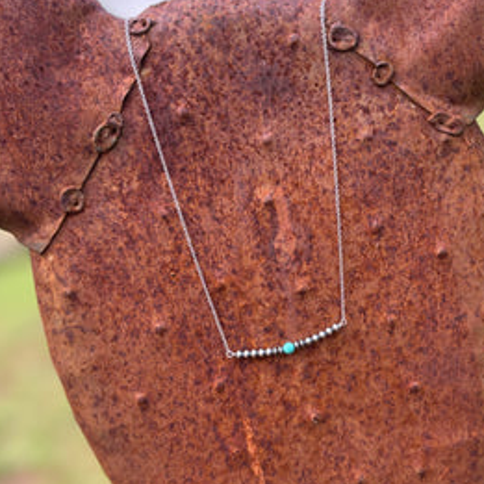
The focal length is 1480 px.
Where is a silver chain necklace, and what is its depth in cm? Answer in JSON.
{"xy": [188, 236], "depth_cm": 61.5}
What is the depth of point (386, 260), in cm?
62.1
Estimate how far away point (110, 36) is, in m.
0.614
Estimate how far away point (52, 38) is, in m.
0.604
